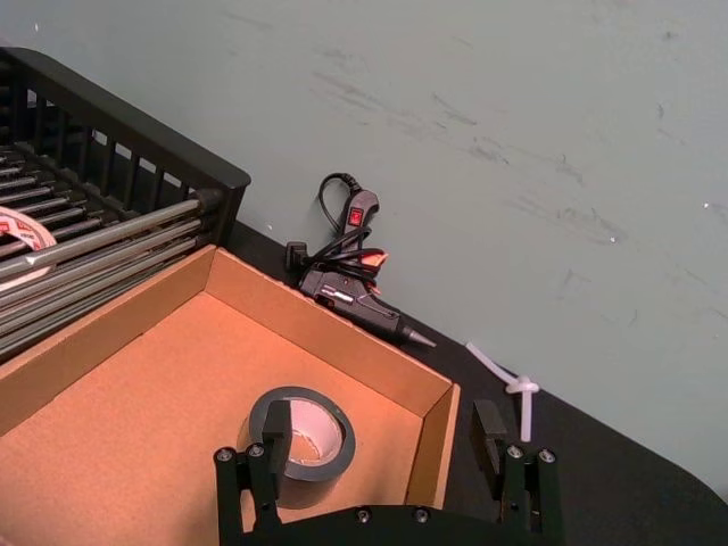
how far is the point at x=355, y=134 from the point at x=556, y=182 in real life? About 165mm.
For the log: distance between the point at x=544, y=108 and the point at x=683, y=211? About 126mm.
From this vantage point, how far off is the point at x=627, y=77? About 302mm.
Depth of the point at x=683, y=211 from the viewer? About 323mm.
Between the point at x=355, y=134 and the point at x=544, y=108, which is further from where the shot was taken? The point at x=355, y=134.
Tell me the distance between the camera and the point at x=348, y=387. About 316mm.
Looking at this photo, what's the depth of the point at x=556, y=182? About 341mm.
